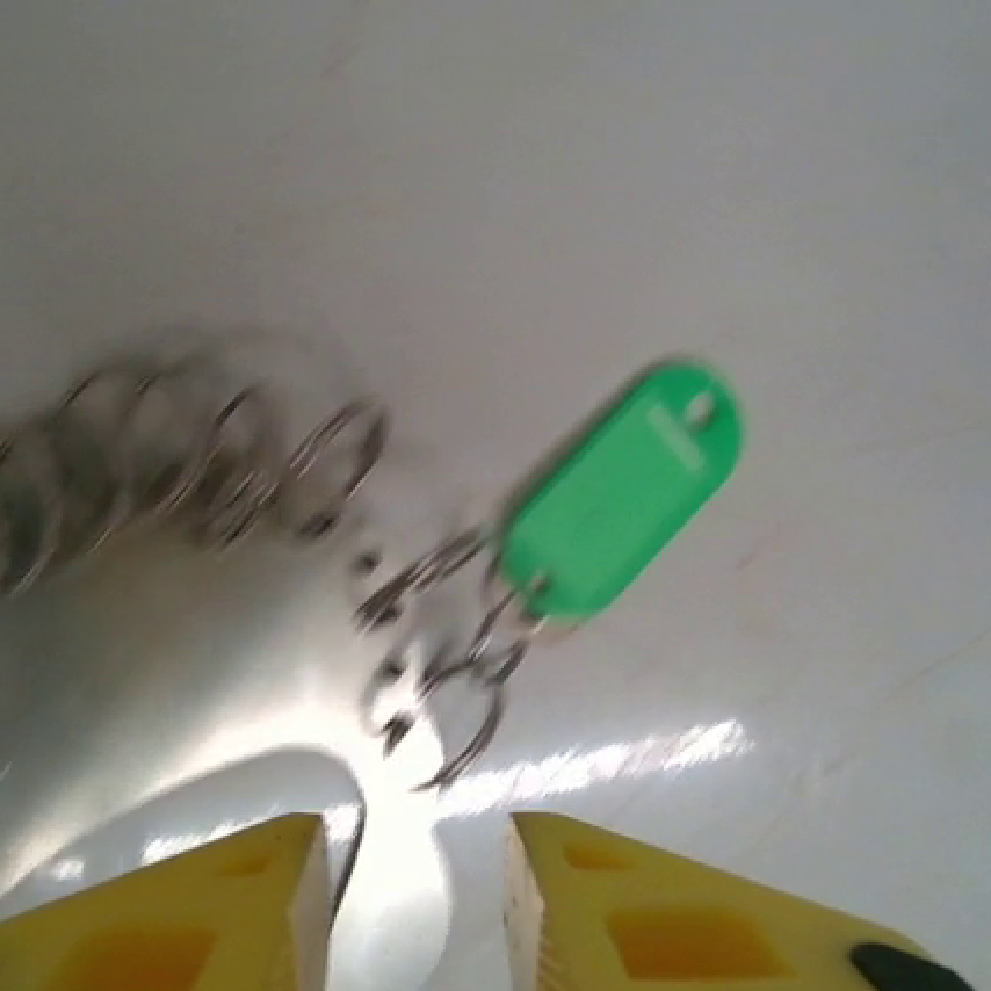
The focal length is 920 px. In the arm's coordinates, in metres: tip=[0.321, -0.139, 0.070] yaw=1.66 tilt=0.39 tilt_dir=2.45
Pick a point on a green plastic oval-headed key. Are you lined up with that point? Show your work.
Green plastic oval-headed key: pixel (618, 493)
Where the gripper would land: (327, 692)
Gap right in the picture ≈ 0.047 m
Gap up in the picture ≈ 0.029 m
Picture right, in the arm's axes = (cos(yaw), sin(yaw)) = (cos(1.66), sin(1.66)) = (-0.089, 0.996)
Picture up, in the arm's axes = (-sin(yaw), cos(yaw)) = (-0.996, -0.089)
Move = gap right × picture right + gap up × picture up = 0.047 × (-0.089, 0.996) + 0.029 × (-0.996, -0.089) = (-0.033, 0.044) m
Target = tip + move = (0.321, -0.139) + (-0.033, 0.044) = (0.288, -0.095) m
Length of the move = √((-0.033)² + 0.044²) = 0.055 m
Lined up (within 0.02 m)? 0.055 ≥ 0.02, so no
